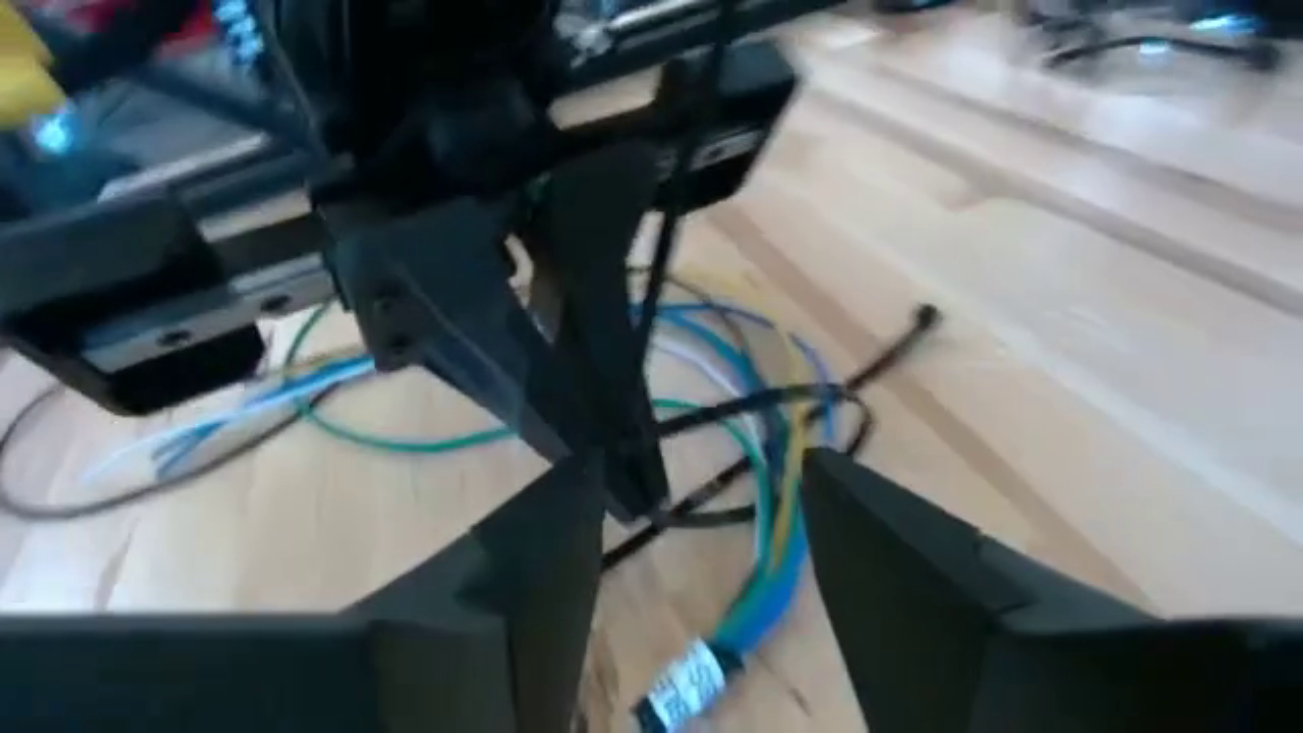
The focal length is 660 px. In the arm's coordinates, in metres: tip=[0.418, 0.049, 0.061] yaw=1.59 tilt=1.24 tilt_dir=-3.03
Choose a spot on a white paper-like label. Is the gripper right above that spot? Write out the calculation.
White paper-like label: at (689, 685)
Going straight down, the gripper lands at: (771, 672)
Offset right in the picture ≈ -0.018 m
Offset up in the picture ≈ -0.005 m
Picture right, in the arm's axes = (cos(yaw), sin(yaw)) = (cos(1.59), sin(1.59)) = (-0.019, 1.000)
Picture up, in the arm's axes = (-sin(yaw), cos(yaw)) = (-1.000, -0.019)
Move = offset right × picture right + offset up × picture up = -0.018 × (-0.019, 1.000) + (-0.005) × (-1.000, -0.019) = (0.005, -0.018) m
New position = tip + move = (0.418, 0.049) + (0.005, -0.018) = (0.423, 0.031) m
Distance to move = √(0.005² + (-0.018)²) = 0.019 m
Lined up (within 0.02 m)? 0.019 < 0.02, so yes
